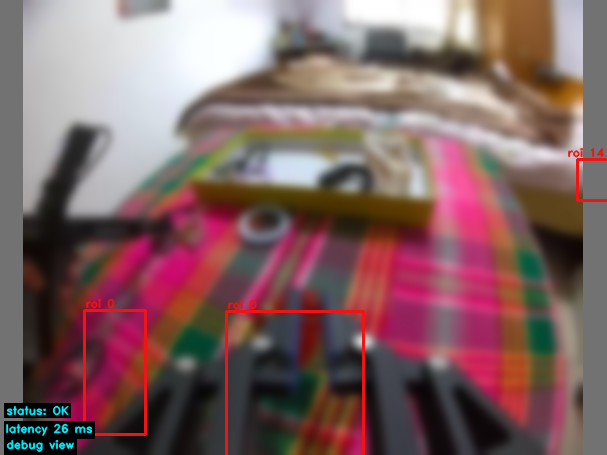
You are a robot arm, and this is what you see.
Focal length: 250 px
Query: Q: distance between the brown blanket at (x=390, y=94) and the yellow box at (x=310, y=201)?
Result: 0.784 m
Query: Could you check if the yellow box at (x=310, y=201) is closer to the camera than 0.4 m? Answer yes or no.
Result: Yes
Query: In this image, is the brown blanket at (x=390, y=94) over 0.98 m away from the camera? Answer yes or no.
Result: No
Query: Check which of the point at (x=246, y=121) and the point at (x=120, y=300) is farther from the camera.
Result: The point at (x=246, y=121) is the farther one.
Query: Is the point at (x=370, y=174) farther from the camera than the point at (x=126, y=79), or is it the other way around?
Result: The point at (x=126, y=79) is the farther one.
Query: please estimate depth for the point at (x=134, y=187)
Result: It's about 1.224 m away.
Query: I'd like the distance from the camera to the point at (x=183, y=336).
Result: The camera is 0.162 m from the point at (x=183, y=336).
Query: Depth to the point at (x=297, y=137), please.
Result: Estimated at 0.356 m.
